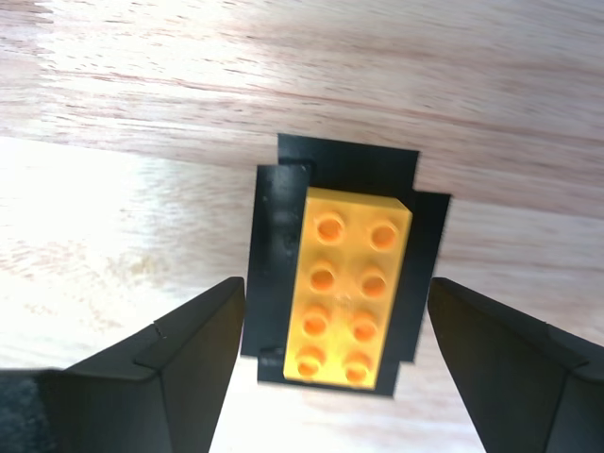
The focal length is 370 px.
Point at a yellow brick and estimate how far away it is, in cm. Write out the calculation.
Position in the image: (353, 241)
Edges: (335, 384), (360, 195)
Span in pixels = √((360 − 335)² + (384 − 195)²) = 191 px
Real span ≈ 6.6 cm
Distance from the camera = focal length × real span ÷ span in pixels = 370 × 6.6 ÷ 191 = 12.8 cm
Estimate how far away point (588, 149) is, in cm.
12.8
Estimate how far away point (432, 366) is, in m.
0.152
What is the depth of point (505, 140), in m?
0.128
